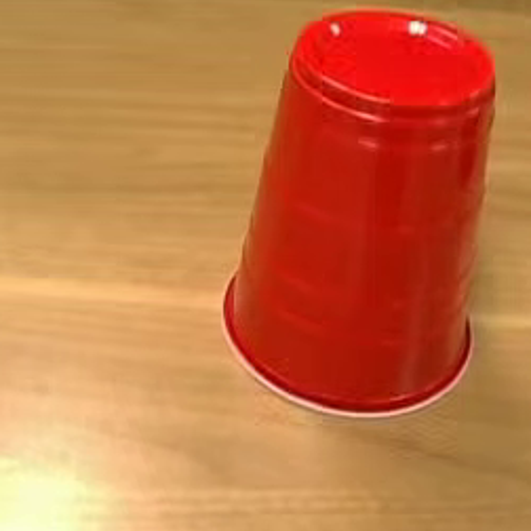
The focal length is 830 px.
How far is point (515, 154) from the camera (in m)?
0.42
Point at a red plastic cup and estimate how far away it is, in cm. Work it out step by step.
Location: (346, 312)
Endpoints: (339, 411), (376, 10)
Size in pixels = √((376 - 339)² + (411 - 10)²) = 403 px
Actual size ≈ 13.4 cm
Depth = focal length · actual size / size in pixels = 830 · 13.4 / 403 = 27.6 cm
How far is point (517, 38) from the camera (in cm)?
52.9
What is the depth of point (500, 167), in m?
0.41
